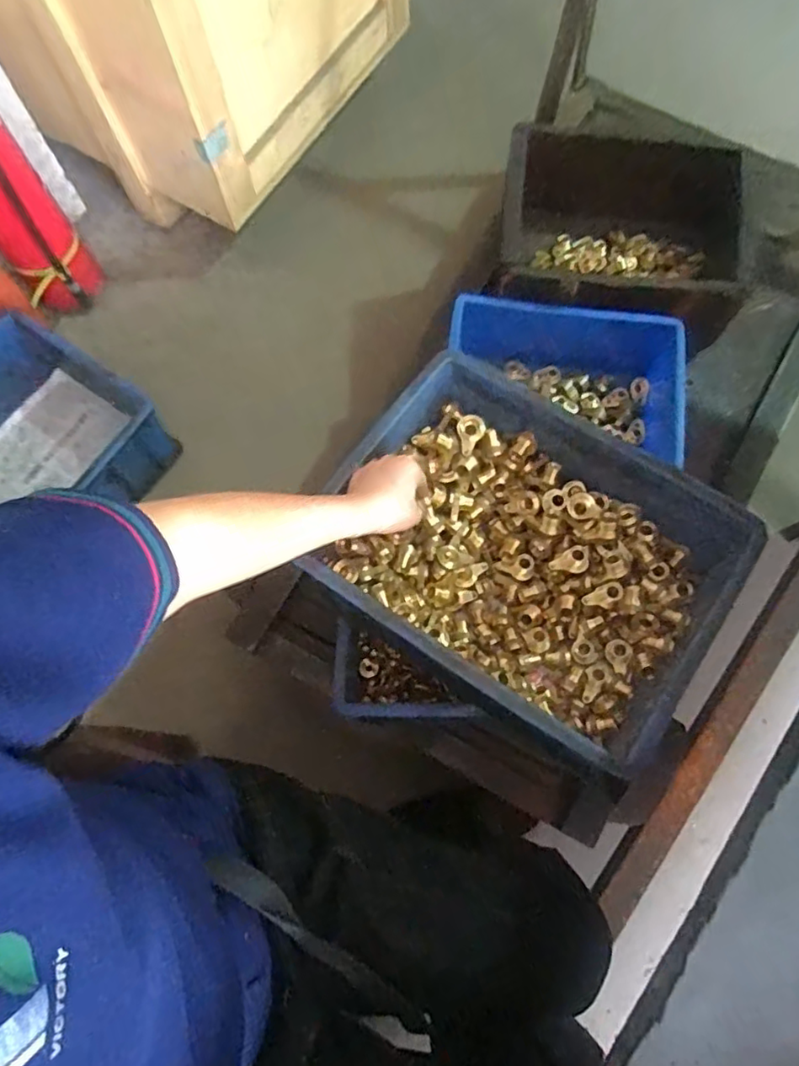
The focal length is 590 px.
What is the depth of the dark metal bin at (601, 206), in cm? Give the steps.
Edges: (499, 221), (741, 258)
Physical span: about 37.5 cm
Span in pixels = sqrt((741 - 499)^2 + (258 - 221)^2) = 245 px
Distance = focal length * physical span / span in pixels = 590 * 37.5 / 245 = 90.3 cm
